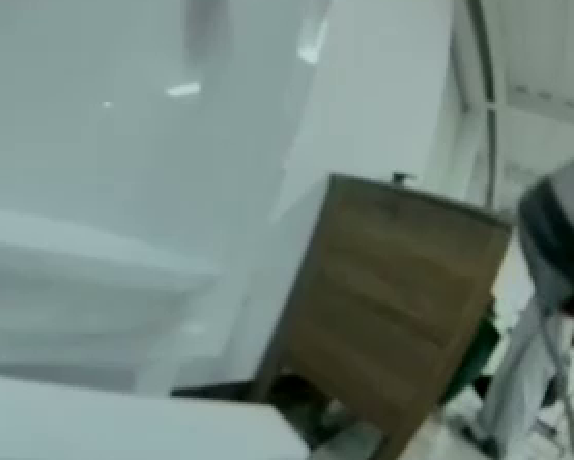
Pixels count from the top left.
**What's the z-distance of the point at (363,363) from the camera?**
80.9 cm

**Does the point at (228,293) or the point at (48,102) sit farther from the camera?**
The point at (228,293)

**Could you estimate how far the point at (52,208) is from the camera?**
11.5 cm

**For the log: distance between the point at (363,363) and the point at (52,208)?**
83.6 cm

